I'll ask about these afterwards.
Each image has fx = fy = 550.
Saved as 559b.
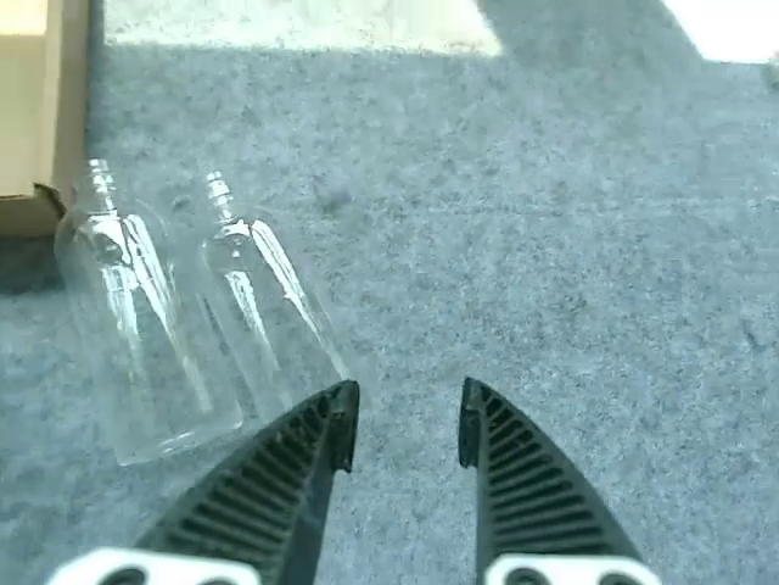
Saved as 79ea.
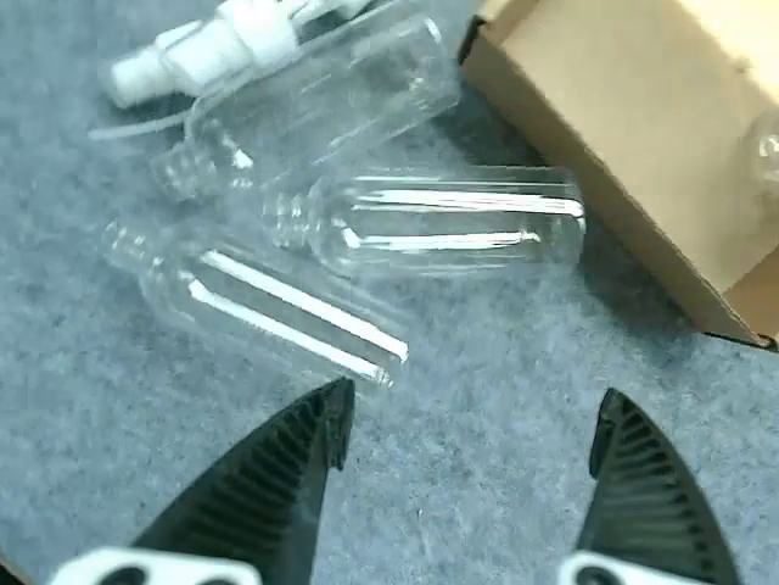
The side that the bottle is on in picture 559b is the left.
